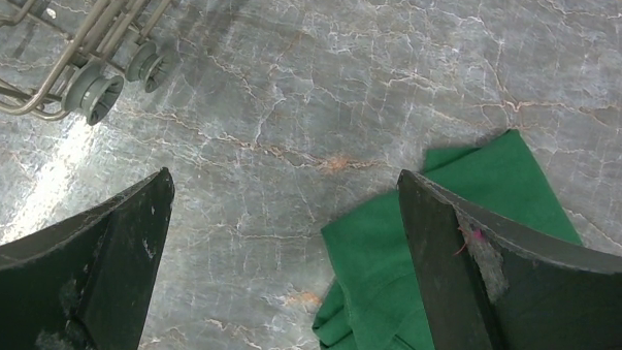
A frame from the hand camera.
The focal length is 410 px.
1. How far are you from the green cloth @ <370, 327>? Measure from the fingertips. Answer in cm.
Approx. 16.4 centimetres.
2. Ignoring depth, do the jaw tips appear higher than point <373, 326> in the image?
Yes.
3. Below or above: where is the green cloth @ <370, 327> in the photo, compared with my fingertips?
Below.
